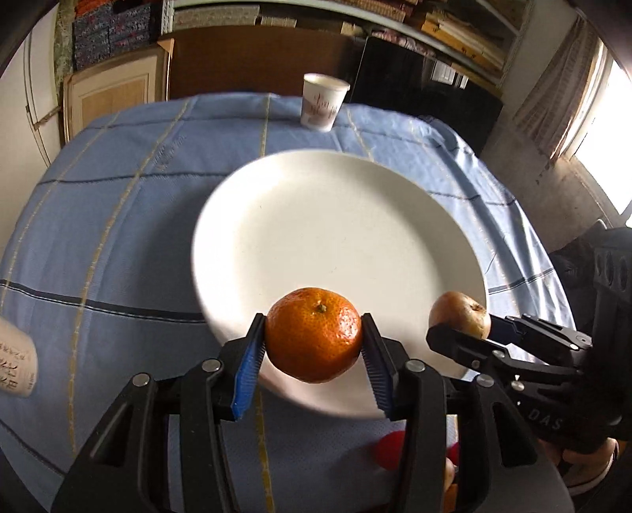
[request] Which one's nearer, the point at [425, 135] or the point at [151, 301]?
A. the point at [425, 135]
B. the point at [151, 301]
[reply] B
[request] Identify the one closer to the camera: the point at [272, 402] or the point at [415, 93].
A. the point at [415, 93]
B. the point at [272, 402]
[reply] B
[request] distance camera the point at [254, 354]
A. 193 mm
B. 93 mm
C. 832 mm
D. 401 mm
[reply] B
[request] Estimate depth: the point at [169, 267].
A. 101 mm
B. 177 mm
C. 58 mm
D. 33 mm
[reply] B
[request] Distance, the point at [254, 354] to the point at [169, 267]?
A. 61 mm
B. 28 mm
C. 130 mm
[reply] C
